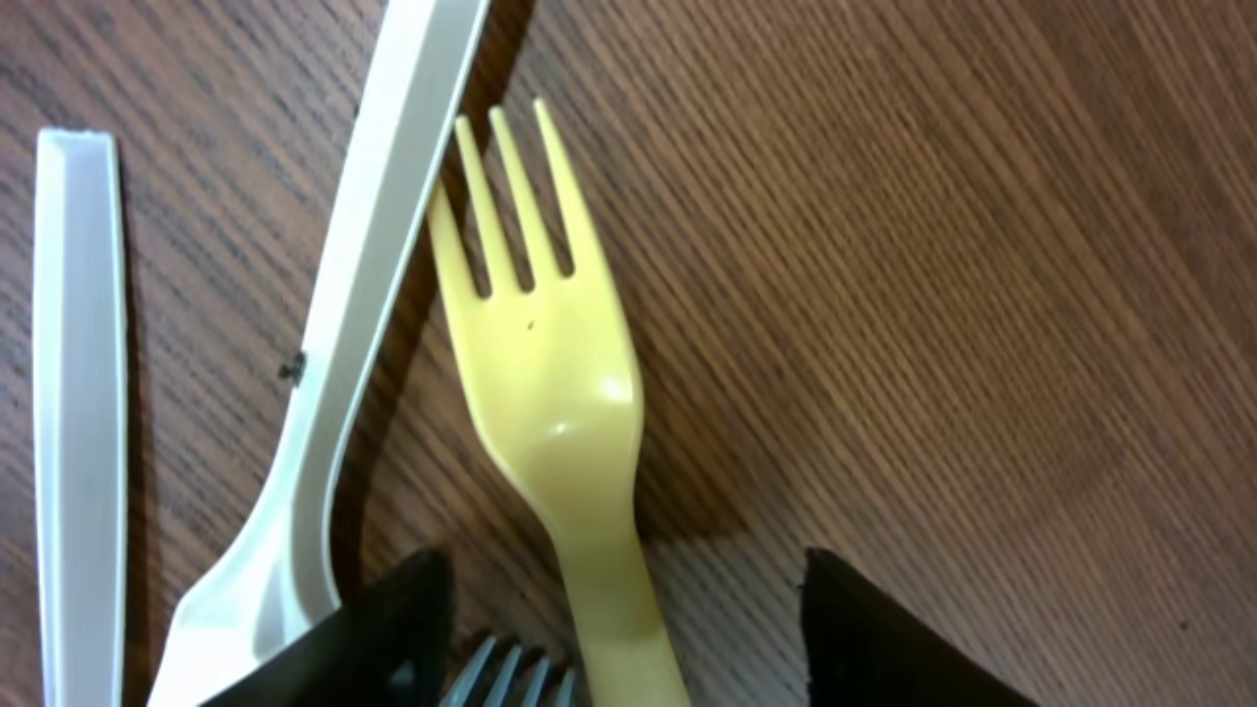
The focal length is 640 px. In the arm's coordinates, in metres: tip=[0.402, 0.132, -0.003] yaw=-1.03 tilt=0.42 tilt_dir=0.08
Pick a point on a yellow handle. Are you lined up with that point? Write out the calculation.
Yellow handle: at (625, 647)
Where the gripper would land: (619, 570)
Error right in the image ~ 0.002 m
Error up in the image ~ -0.013 m
Image right, in the arm's axes = (cos(yaw), sin(yaw)) = (cos(-1.03), sin(-1.03)) = (0.515, -0.857)
Image up, in the arm's axes = (-sin(yaw), cos(yaw)) = (0.857, 0.515)
Move = error right * image right + error up * image up = 0.002 * (0.515, -0.857) + (-0.013) * (0.857, 0.515) = (-0.010, -0.008) m
Goal = tip + move = (0.402, 0.132) + (-0.010, -0.008) = (0.392, 0.124) m
Length of the move = sqrt((-0.010)**2 + (-0.008)**2) = 0.013 m
Lined up (within 0.02 m)? 0.013 < 0.02, so yes
